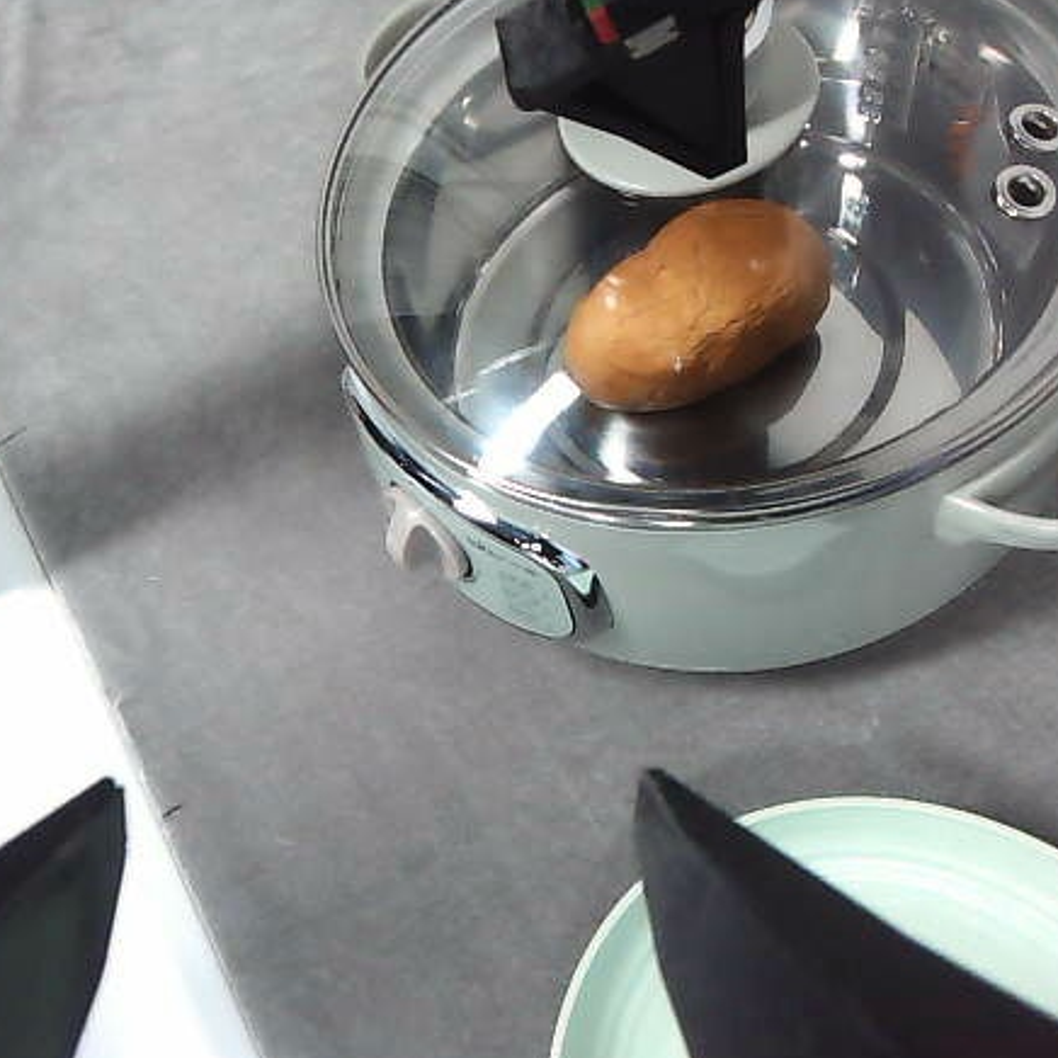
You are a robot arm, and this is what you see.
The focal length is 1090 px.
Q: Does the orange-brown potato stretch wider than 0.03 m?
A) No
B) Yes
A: B
